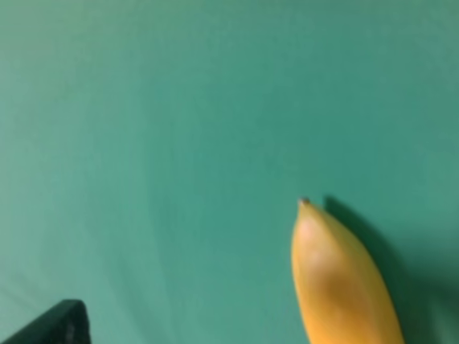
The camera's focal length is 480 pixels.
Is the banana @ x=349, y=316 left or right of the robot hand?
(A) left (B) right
(B)
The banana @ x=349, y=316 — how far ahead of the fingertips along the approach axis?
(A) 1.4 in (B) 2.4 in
(A)
